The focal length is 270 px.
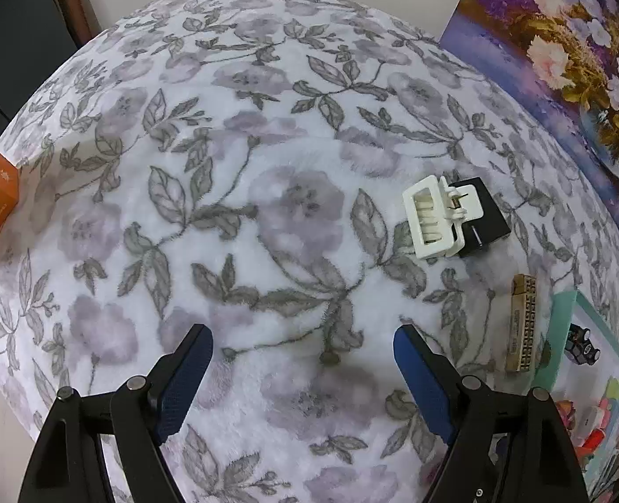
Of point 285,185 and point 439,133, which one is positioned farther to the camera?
point 439,133

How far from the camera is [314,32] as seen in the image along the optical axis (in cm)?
24.8

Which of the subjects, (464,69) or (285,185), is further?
(464,69)

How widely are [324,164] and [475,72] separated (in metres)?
0.312

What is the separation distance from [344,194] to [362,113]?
0.291ft

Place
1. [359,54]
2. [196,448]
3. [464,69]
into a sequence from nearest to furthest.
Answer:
[196,448] → [359,54] → [464,69]

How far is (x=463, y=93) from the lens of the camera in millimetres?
247

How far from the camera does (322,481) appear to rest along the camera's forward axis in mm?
133

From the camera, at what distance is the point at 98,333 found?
14.1 cm

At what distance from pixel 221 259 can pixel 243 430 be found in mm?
111

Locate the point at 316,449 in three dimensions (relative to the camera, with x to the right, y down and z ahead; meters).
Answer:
(0.005, 0.126, 0.140)

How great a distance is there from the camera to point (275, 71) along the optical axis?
220mm

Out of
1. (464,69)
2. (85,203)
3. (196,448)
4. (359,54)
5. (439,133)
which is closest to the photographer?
(196,448)

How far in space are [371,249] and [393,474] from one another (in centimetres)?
16.6

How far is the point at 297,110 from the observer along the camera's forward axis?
205 mm

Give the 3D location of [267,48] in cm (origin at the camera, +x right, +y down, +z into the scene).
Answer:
(-4.3, -22.0, 23.1)

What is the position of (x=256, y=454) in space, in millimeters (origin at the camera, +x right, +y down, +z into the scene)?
(-33, 129, 135)

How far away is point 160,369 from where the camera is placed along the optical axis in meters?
0.075

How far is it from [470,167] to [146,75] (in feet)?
1.106

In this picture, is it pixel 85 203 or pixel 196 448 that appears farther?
pixel 85 203

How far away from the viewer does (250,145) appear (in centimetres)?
18.8

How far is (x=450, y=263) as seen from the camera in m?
0.184

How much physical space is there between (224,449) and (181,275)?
11.9cm
